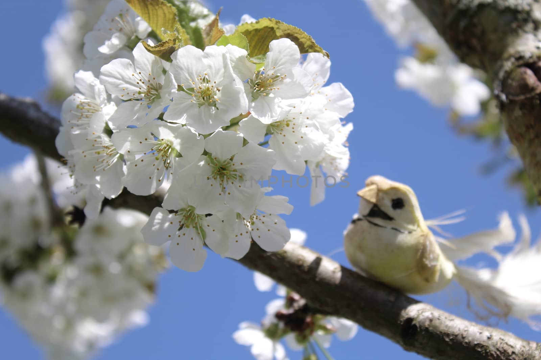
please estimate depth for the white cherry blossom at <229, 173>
approx. 21.0 centimeters

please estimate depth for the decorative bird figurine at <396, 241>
approx. 25.0 centimeters

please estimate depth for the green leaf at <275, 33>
approx. 22.1 centimeters

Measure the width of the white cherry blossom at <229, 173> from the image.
approx. 3.5 centimeters

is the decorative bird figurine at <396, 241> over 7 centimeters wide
no

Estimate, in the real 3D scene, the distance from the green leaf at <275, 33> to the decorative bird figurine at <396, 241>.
approx. 8.7 centimeters

